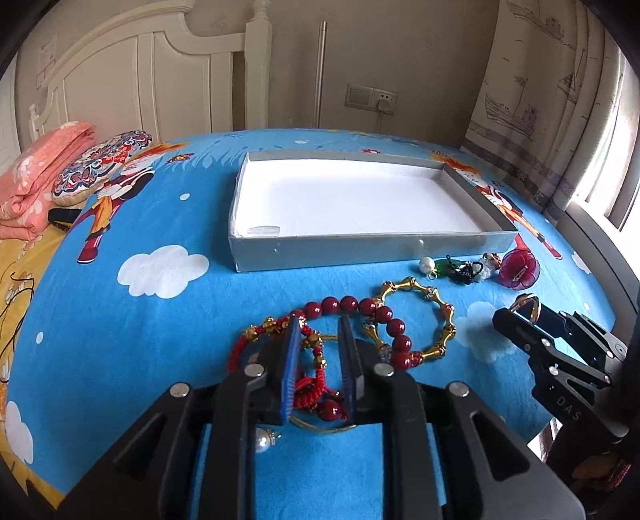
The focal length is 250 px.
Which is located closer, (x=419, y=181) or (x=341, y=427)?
(x=341, y=427)

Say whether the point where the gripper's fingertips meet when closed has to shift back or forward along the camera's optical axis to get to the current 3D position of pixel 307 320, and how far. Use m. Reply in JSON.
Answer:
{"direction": "forward", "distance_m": 0.023}

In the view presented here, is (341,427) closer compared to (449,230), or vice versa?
(341,427)

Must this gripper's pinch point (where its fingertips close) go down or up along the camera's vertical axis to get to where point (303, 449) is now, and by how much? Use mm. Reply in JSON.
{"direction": "down", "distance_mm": 59}

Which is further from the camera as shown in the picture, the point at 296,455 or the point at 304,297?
the point at 304,297

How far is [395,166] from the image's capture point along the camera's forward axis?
31.5 cm

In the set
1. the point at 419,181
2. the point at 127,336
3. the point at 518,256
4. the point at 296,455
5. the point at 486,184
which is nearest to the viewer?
the point at 296,455

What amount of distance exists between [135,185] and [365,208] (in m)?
0.317

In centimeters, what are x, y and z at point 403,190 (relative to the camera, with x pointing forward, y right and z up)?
(29.3, 10.7, 9.3)

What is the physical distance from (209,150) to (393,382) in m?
0.417

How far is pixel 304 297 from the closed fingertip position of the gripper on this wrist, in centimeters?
4.0

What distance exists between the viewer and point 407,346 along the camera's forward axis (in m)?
0.130

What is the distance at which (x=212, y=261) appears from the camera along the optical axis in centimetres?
18.4

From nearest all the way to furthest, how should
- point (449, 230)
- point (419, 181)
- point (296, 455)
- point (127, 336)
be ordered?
point (296, 455) → point (127, 336) → point (449, 230) → point (419, 181)

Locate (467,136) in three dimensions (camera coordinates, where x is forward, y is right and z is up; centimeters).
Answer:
(56.2, 43.7, 37.5)

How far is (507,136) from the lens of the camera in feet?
1.455

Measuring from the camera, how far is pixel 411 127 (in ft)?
2.480

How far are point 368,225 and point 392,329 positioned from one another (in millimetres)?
118

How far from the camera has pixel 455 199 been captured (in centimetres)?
30.0

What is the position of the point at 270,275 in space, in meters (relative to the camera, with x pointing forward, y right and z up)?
(0.180, -0.036, -0.009)

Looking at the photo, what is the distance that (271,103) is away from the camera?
2.332 ft

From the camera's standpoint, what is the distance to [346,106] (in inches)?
28.29

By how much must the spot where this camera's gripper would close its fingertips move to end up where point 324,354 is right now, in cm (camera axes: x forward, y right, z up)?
(0.9, 0.3, -1.9)

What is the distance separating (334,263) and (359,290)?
2.9 cm

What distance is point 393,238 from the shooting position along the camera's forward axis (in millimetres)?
179

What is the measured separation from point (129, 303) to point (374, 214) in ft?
0.782

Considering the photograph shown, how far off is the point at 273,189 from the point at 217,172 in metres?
0.106
